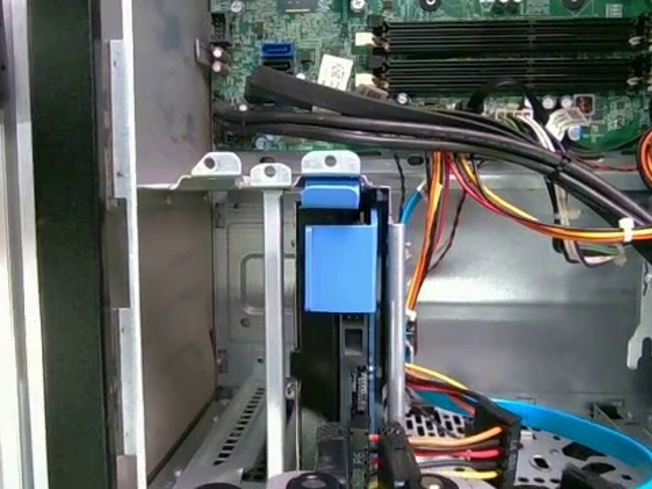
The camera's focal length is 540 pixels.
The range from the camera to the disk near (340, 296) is 162mm.
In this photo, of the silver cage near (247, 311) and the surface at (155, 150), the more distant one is the silver cage near (247, 311).
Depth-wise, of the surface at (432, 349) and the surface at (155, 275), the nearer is the surface at (155, 275).
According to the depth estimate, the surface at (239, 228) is 323mm from the camera.
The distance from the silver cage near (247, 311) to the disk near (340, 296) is 175mm.
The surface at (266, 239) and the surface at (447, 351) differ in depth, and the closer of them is the surface at (266, 239).
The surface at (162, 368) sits 233mm from the camera.
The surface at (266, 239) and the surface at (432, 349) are 187mm apart.
